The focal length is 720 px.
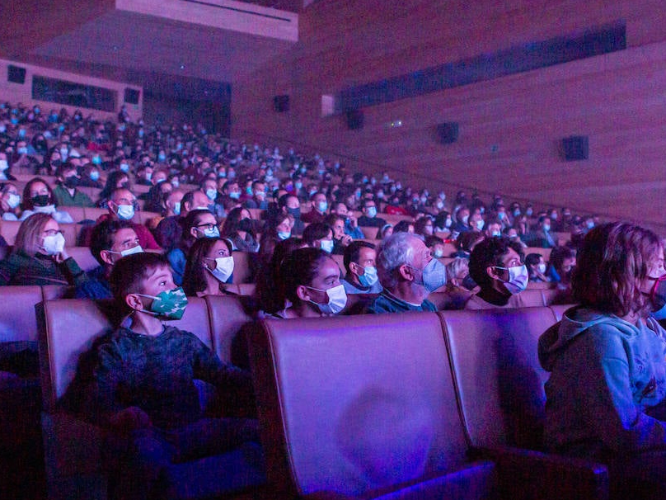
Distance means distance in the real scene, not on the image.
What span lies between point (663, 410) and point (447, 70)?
11.3 m

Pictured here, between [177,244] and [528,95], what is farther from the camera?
[528,95]

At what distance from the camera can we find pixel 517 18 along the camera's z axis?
11076 mm

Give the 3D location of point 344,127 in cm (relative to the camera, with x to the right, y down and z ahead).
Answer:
(23, -244, 1438)

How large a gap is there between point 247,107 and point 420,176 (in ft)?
18.0

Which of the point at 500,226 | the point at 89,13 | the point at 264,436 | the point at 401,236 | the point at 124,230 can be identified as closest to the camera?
the point at 264,436

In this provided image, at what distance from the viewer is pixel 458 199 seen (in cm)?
1140

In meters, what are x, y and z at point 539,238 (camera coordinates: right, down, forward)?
(2.54, -0.14, 8.72)

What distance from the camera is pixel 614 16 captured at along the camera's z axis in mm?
9985

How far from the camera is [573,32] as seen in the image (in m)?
10.5

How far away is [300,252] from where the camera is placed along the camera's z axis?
7.67 feet

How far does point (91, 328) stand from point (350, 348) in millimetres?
855

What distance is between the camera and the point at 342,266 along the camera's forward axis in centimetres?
446

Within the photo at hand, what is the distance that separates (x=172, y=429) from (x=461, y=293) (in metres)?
1.66

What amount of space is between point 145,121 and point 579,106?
38.2ft

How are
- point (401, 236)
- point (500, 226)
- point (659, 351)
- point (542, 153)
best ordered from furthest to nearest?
point (542, 153) → point (500, 226) → point (401, 236) → point (659, 351)

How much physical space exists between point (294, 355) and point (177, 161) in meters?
10.5

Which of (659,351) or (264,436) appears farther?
(659,351)

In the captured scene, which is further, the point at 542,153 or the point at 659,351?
the point at 542,153

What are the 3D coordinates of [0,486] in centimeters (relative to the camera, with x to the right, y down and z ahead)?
(-101, 72, 234)

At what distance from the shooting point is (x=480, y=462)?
1504 mm

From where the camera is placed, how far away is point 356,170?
46.4 feet

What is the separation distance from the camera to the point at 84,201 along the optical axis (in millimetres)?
6959
